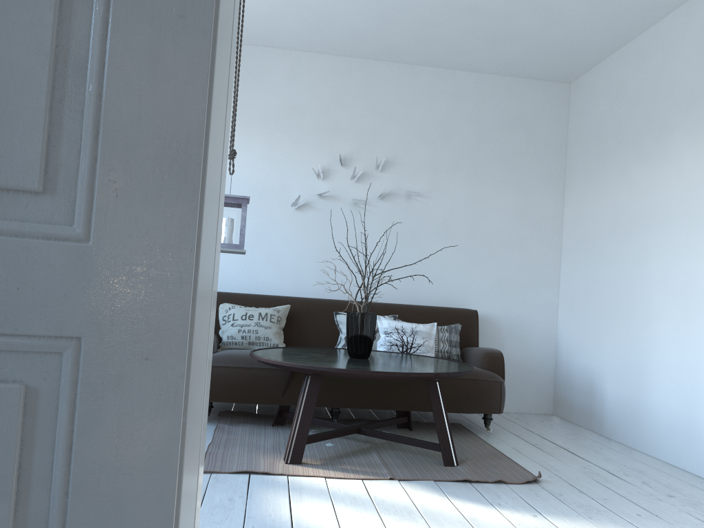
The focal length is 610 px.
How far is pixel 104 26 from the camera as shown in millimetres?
745

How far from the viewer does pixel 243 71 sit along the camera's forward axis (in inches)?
191

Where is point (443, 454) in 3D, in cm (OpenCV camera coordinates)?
(48, 94, 320)

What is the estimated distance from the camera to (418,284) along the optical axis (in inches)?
196

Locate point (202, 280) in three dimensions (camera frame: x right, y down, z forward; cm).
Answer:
(-22, 1, 89)

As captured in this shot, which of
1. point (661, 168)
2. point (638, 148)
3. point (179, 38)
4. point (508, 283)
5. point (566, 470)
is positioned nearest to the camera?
point (179, 38)

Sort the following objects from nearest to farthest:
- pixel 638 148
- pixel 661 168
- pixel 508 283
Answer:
pixel 661 168, pixel 638 148, pixel 508 283

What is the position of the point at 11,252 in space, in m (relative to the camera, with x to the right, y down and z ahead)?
(-0.40, -0.03, 0.71)

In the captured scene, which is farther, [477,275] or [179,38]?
[477,275]

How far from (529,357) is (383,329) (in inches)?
57.5

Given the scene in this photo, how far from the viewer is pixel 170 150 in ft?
2.50

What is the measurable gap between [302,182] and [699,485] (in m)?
3.33

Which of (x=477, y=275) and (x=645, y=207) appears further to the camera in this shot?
(x=477, y=275)

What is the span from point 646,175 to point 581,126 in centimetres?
107

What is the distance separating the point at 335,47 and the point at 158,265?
442cm

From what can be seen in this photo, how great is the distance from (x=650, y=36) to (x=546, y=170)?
1319mm

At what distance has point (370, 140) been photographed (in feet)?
16.3

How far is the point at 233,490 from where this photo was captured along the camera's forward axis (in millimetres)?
2585

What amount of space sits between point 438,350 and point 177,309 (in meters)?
3.85

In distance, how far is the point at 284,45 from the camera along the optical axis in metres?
4.83

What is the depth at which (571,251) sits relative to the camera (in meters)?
4.97

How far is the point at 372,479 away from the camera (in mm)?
2872

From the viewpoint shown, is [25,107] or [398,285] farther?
[398,285]
